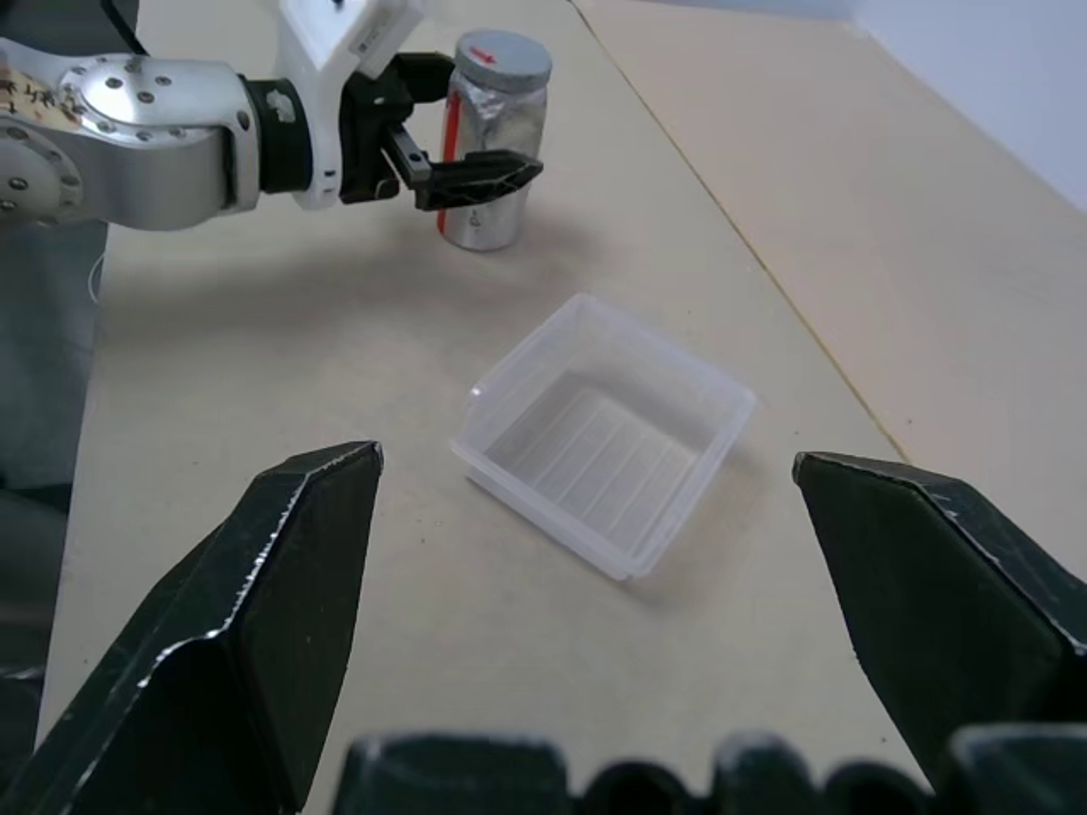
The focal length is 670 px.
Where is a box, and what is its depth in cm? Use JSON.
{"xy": [603, 433], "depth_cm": 32.2}
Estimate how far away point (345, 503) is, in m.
0.085
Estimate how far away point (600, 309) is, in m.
0.331
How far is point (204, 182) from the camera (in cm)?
27.2
